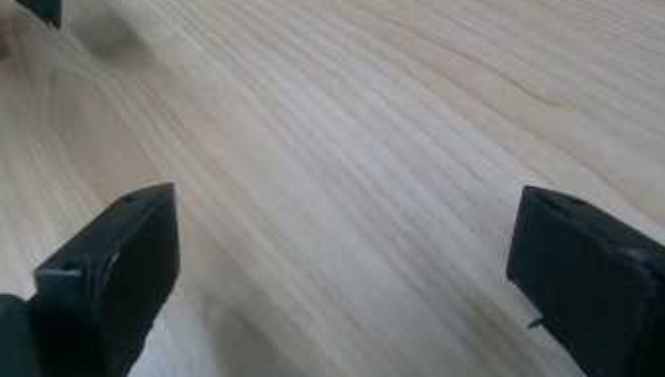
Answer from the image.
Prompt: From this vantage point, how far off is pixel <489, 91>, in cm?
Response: 15.6

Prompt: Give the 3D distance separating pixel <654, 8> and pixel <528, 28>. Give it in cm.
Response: 5.0

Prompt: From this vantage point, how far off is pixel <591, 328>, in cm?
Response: 7.4

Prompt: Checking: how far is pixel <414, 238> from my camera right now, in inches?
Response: 4.9

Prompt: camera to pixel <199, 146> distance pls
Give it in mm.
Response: 147

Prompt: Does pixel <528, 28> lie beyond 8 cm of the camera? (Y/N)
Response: Y

